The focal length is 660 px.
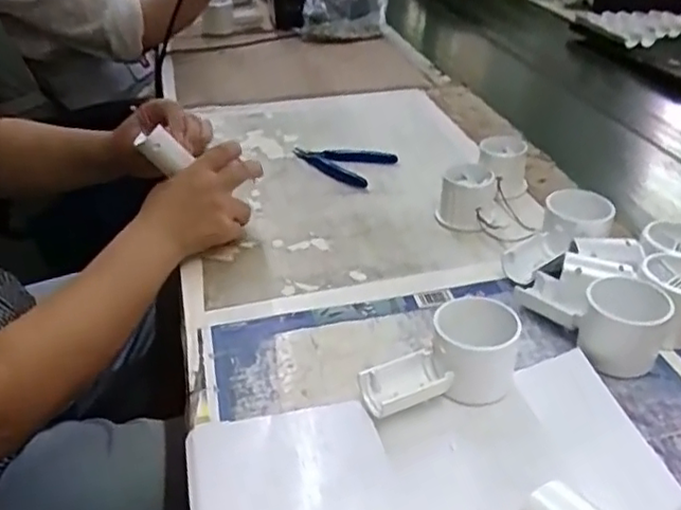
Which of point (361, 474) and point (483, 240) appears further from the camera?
point (483, 240)

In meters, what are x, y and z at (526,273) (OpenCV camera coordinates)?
(0.164, 0.016, 0.575)

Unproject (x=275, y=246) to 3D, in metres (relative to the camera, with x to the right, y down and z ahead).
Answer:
(-0.062, -0.009, 0.632)

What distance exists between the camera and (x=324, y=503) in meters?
0.40

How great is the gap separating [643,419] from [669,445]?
0.081 feet

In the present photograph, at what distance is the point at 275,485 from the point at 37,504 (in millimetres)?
299

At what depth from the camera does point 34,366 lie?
18.85 inches

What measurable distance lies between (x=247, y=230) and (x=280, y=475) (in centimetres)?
27.7

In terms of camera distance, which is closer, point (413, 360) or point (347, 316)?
point (413, 360)

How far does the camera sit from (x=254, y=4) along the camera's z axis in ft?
4.24

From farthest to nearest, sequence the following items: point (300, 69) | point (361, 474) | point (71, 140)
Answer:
1. point (300, 69)
2. point (71, 140)
3. point (361, 474)

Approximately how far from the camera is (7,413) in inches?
18.49

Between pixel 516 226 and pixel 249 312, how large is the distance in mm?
269

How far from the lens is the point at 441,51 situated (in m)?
2.52

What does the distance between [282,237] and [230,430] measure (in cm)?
23.5

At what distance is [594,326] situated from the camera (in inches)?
18.93

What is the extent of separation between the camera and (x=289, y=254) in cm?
62.6

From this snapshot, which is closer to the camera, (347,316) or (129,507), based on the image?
(347,316)

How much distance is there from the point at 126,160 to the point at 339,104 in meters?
0.35

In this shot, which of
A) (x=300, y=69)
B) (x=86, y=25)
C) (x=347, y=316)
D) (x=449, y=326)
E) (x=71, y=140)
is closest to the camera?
(x=449, y=326)

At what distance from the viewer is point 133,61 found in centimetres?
112.6

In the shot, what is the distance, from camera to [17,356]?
0.47 m

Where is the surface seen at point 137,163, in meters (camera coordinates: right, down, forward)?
(-0.207, -0.093, 0.676)
